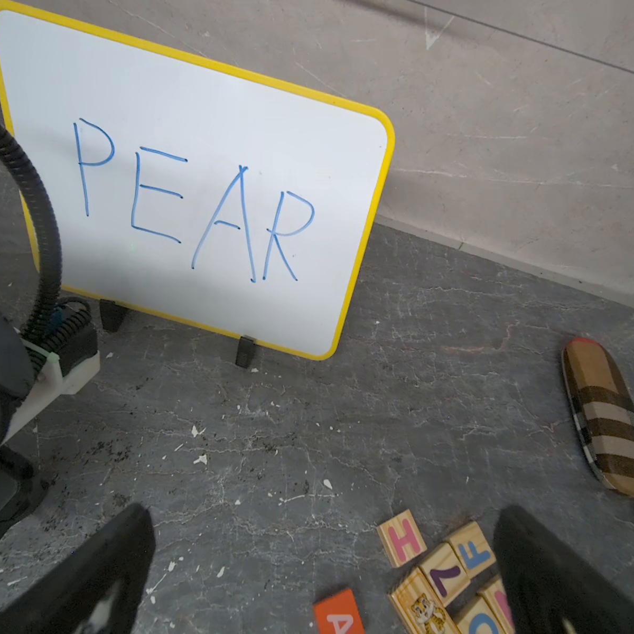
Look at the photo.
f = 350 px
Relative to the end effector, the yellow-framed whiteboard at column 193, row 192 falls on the left.
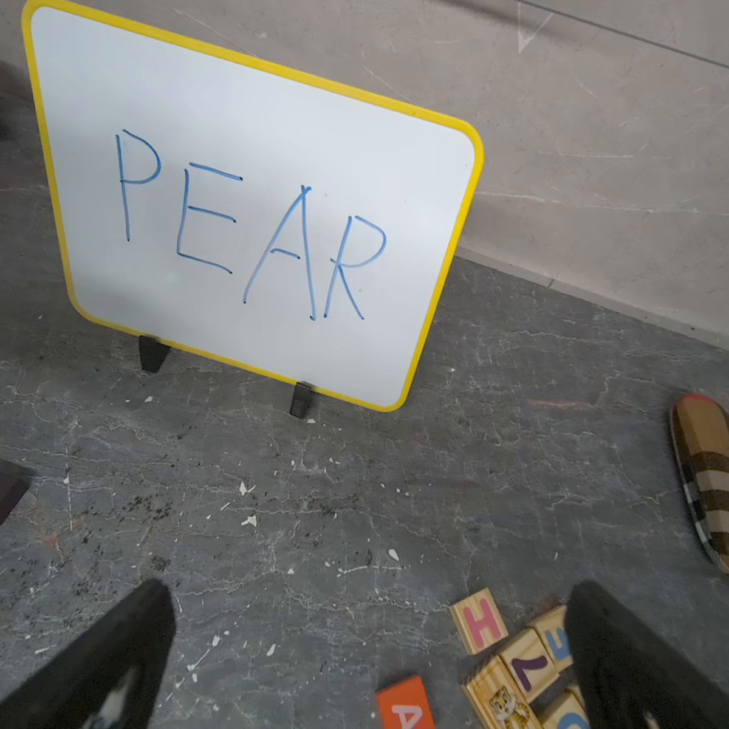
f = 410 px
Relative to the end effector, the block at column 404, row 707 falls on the right.
